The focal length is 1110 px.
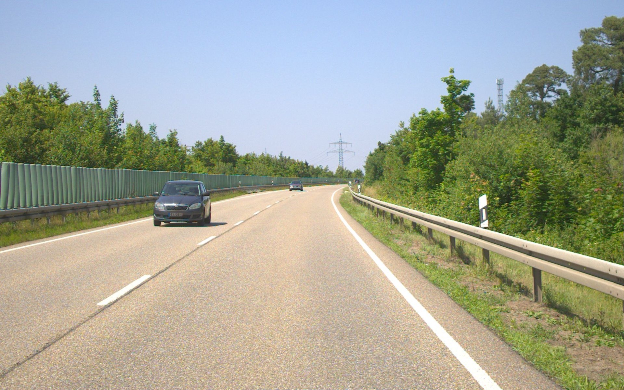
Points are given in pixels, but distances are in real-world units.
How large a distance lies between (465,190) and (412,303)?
28318 millimetres

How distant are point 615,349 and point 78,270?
10.2m

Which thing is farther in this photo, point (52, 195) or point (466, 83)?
point (466, 83)

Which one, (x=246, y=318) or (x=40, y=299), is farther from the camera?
(x=40, y=299)

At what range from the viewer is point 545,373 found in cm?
911

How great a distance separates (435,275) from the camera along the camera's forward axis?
18175 millimetres

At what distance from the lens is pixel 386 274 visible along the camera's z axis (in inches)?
711

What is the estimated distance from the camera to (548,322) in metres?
12.7

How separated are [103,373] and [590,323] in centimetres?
638

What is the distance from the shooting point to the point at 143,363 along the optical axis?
9.11 m

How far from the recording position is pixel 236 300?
1403 cm

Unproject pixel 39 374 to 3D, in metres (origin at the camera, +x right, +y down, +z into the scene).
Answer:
(-2.08, 1.41, 8.59)

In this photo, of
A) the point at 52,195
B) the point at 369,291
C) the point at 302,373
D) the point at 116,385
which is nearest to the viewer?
the point at 116,385

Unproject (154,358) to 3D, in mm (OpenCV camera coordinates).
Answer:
(-1325, 1419, 9497)

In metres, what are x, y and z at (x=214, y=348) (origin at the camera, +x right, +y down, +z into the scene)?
(-0.87, 1.42, 10.09)

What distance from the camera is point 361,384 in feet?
27.3

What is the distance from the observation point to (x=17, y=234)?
88.5ft

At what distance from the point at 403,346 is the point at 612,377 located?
214 cm

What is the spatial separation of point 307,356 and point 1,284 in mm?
7579

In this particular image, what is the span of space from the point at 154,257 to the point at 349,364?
12341 millimetres

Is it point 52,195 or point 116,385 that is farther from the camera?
point 52,195

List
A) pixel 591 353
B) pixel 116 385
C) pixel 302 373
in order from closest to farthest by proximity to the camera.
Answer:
pixel 116 385, pixel 302 373, pixel 591 353

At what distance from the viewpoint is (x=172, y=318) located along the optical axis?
12173 millimetres
